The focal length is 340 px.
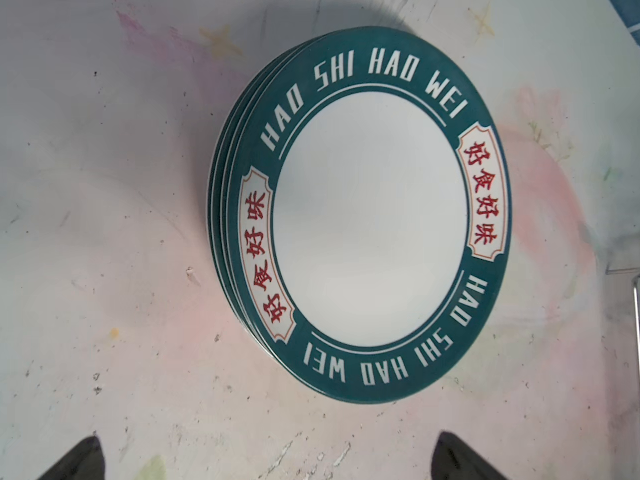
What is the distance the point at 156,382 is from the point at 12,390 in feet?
0.203

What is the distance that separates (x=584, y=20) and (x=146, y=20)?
0.356 meters

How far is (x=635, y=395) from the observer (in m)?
0.408

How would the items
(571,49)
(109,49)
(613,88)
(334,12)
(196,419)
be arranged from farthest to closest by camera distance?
(613,88) > (571,49) > (334,12) > (196,419) > (109,49)

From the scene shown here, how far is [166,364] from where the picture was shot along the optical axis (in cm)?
16.2

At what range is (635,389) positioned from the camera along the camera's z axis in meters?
0.407

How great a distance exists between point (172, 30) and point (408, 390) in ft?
0.706

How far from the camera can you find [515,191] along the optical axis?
11.67 inches

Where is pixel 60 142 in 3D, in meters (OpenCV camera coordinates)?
(-0.117, -0.041, 0.136)

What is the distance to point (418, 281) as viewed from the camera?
0.216 m

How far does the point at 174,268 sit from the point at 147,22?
0.113 meters

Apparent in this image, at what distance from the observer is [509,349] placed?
0.300 m

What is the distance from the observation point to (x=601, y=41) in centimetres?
34.5

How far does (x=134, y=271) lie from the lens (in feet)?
0.503

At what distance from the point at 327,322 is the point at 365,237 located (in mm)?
53

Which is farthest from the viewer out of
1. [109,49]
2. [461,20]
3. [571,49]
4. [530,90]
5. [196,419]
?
[571,49]

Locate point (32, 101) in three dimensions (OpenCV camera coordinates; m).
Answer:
(-0.126, -0.057, 0.131)

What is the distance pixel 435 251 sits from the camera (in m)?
0.222

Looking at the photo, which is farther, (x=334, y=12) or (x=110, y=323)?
(x=334, y=12)

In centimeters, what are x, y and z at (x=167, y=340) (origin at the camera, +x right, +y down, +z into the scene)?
(-7.9, 4.9, 16.2)

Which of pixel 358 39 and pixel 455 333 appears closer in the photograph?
pixel 358 39

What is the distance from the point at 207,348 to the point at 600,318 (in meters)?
0.377

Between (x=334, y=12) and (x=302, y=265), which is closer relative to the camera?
(x=302, y=265)
